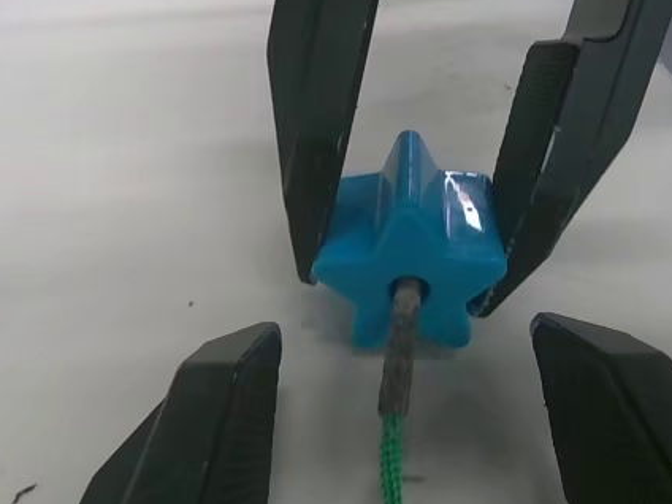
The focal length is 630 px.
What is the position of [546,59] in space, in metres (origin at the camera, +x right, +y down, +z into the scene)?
(0.036, -0.033, 0.107)

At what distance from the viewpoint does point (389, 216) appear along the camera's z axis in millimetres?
102

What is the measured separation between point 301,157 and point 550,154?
4.1cm

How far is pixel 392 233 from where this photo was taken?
10.1cm

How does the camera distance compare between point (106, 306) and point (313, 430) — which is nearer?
point (313, 430)

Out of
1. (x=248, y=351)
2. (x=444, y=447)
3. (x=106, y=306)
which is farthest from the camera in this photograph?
(x=106, y=306)

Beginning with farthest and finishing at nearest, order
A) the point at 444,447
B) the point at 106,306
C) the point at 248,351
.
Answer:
1. the point at 106,306
2. the point at 444,447
3. the point at 248,351

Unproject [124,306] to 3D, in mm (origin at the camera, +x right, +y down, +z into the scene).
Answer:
(-44, 11, 131)

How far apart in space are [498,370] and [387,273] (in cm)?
2.9

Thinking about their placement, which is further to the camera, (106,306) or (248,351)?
(106,306)

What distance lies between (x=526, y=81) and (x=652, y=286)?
0.168 feet

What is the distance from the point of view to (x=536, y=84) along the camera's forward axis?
0.358 ft

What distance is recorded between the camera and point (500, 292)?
0.11 m

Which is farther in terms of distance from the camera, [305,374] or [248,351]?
[305,374]

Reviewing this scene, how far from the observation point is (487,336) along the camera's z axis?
4.64 inches

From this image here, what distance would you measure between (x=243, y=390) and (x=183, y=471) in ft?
0.04

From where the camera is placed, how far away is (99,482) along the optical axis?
64 mm

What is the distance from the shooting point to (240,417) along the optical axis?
70 mm

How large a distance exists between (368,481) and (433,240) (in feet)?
0.13

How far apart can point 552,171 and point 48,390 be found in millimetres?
99

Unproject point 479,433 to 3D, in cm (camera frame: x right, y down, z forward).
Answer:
(2.4, 3.1, 10.4)

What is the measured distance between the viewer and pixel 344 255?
10.6 cm

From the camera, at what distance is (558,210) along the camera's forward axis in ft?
0.35
